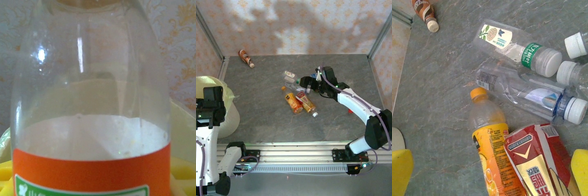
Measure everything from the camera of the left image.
Measured from the camera, the surface at (164, 47) is 20.9 cm away.
Comparing how far the surface at (20, 39) and the surface at (5, 104) are from the camera, the farther is the surface at (5, 104).
The depth at the surface at (16, 16) is 17.4 cm.
In this image, the depth of the surface at (163, 41) is roughly 20.3 cm.
Depth-wise, of the surface at (173, 42) and the surface at (1, 98), the nearer is the surface at (173, 42).
